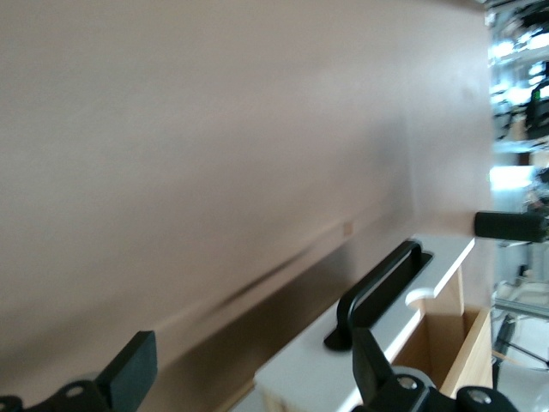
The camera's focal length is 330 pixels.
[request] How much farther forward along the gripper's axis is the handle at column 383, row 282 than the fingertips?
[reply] 183 mm.
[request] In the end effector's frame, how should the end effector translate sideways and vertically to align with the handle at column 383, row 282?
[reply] Go 121 mm right and 31 mm down.
